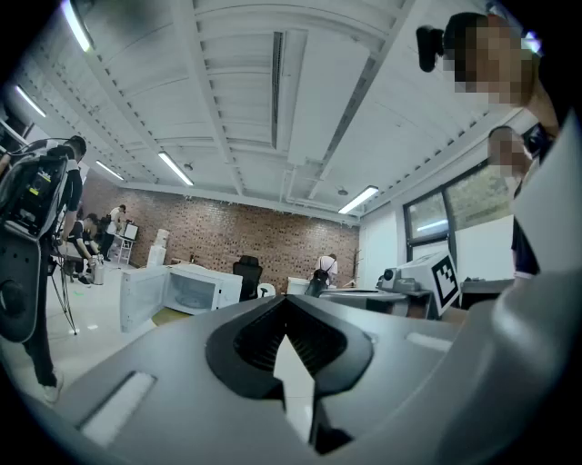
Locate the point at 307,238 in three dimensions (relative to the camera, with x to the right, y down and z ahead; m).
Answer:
(0.495, 0.213, 3.515)

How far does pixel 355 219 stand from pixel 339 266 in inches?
55.54

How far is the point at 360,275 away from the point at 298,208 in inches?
93.62

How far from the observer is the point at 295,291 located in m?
2.994

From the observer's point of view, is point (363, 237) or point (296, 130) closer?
point (296, 130)

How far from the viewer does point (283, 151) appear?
2.181 meters

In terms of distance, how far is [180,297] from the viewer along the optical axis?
0.696 m

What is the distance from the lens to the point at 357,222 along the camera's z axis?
3.649 metres

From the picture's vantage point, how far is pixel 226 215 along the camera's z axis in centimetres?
340.9

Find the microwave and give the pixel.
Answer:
(198, 289)

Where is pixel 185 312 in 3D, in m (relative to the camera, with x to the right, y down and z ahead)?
(-0.623, 0.504, 0.644)

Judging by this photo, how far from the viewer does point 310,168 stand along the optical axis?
250.7 centimetres

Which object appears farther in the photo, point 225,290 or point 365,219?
point 365,219

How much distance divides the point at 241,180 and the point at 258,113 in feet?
6.293

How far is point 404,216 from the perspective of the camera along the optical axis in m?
2.413

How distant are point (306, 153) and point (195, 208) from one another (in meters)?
3.272

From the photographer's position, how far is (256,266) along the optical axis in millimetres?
2384

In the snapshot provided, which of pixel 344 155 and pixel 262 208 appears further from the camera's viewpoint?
pixel 262 208
